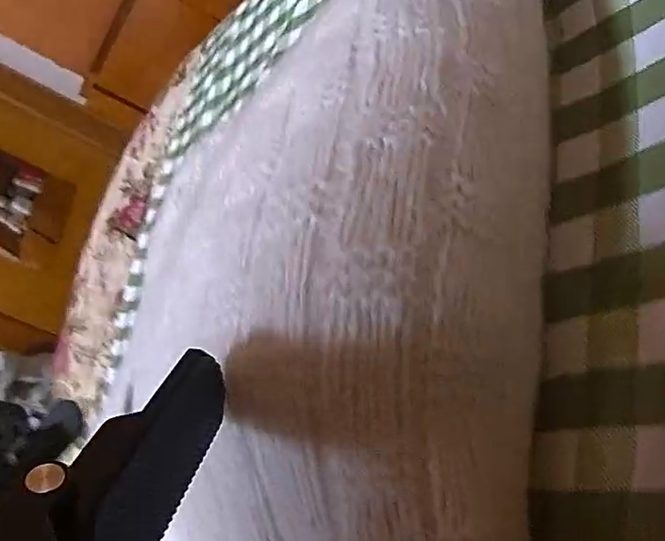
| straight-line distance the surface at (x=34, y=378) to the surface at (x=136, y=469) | 213.5 centimeters |
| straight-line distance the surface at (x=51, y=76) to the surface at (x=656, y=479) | 241.7 centimeters |
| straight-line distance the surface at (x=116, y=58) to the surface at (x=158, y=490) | 98.6 centimeters |
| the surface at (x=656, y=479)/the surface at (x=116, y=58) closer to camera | the surface at (x=656, y=479) |
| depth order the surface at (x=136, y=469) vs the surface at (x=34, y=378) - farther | the surface at (x=34, y=378) |
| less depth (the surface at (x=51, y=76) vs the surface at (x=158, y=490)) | the surface at (x=158, y=490) |
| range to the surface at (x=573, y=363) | 14.1 centimeters |
